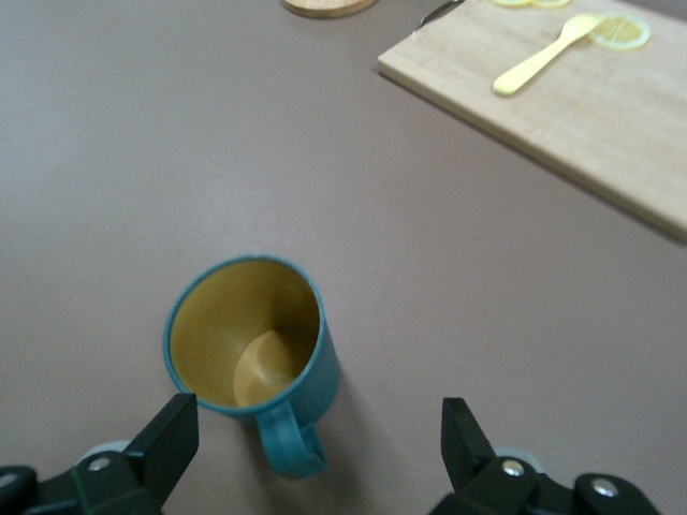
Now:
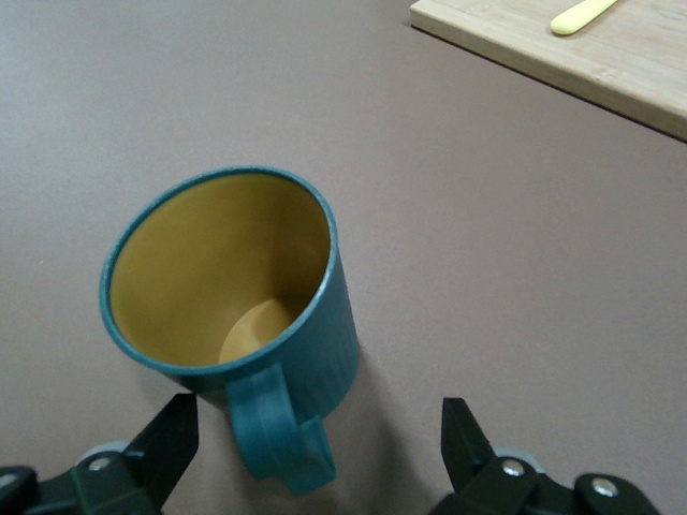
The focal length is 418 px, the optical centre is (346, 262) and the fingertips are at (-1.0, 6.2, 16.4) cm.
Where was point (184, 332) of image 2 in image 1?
[209, 367]
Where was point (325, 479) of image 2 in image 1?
[319, 468]
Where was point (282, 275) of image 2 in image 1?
[278, 311]
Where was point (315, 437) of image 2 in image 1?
[311, 440]
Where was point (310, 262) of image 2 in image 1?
[299, 299]
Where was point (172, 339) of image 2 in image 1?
[206, 376]
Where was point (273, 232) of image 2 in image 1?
[271, 288]
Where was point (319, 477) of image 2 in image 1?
[315, 468]
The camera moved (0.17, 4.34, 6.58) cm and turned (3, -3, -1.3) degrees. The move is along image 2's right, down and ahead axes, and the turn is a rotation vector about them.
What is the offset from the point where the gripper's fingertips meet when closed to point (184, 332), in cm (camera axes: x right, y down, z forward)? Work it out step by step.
Same point in image 1: (209, 367)
Lens distortion: small
Corrected for the turn = (209, 367) rotated by (-3, 3, 1.3) degrees = (229, 386)
Shift in y = 386 - 332 = 54 px
Pixels from centre = 386 - 262 = 124 px
Depth = (focal length · move down - pixels from centre · move ahead) / shift = (418 · 4.34 - 124 · 6.58) / 54 = (1814.12 - 815.92) / 54 = 998.2 / 54 = 18.5 cm
Right of the camera = (x - centre x) · depth / focal length = (184 - 346) · 18.5 / 418 = -7.2 cm
Down from the camera = (y - centre y) · depth / focal length = (332 - 262) · 18.5 / 418 = 3.1 cm
Offset = (right, down, depth) - fingertips = (-7.2, 3.1, 18.5) - (-1.0, 6.2, 16.4) = (-6.2, -3.1, 2.1) cm
Is that point where the fingertips would close? no
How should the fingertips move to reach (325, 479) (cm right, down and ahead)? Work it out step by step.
Same point in image 1: (319, 468)
Lens distortion: small, but the point shifts too little to triangulate reliably
Depth ≈ 15.9 cm
Right of the camera = (x - centre x) · depth / focal length = (325 - 346) · 15.9 / 418 = -0.8 cm
Down from the camera = (y - centre y) · depth / focal length = (479 - 262) · 15.9 / 418 = 8.3 cm
Offset = (right, down, depth) - fingertips = (-0.8, 8.3, 15.9) - (-1.0, 6.2, 16.4) = (0.2, 2.1, -0.5) cm
Is that point where the fingertips would close? no
